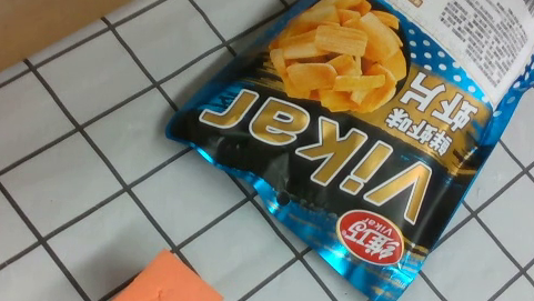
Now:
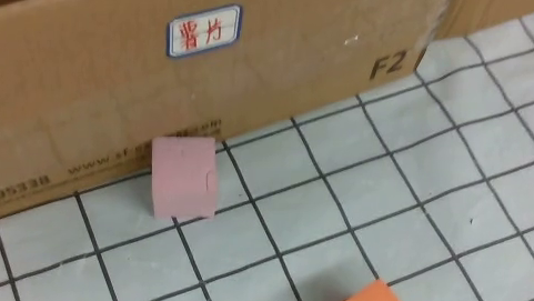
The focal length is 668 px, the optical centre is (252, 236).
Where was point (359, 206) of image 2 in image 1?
[130, 156]
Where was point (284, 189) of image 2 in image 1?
[33, 154]
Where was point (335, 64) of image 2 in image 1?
out of view
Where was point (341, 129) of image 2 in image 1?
[91, 64]
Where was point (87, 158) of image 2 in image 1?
out of view
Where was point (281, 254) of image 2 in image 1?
[45, 239]
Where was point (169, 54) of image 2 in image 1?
out of view
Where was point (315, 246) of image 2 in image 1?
[86, 217]
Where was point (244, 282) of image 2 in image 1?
[4, 284]
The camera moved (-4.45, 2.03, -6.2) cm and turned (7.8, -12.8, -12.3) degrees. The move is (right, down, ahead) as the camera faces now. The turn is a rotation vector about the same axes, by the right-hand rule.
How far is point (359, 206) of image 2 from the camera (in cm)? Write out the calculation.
Match in image 1: (130, 156)
Lens distortion: small
Without the rotation = (130, 156) rotated by (-7.8, 12.8, 12.3) degrees = (290, 240)
Disparity in x = 290 - 359 = -69 px
Pixels from centre = 290 - 252 = 38 px
Depth = (focal length * move right - pixels from centre * move ahead) / disparity = (668 * (-4.45) - 38 * (-6.2)) / (-69) = (-2972.6 - (-235.6)) / (-69) = -2737 / (-69) = 39.7 cm
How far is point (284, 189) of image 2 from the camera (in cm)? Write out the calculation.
Match in image 1: (33, 154)
Lens distortion: small
Without the rotation = (33, 154) rotated by (-7.8, 12.8, 12.3) degrees = (201, 220)
Disparity in x = 201 - 284 = -83 px
Pixels from centre = 201 - 252 = -51 px
Depth = (focal length * move right - pixels from centre * move ahead) / disparity = (668 * (-4.45) - (-51) * (-6.2)) / (-83) = (-2972.6 - 316.2) / (-83) = -3288.8 / (-83) = 39.6 cm
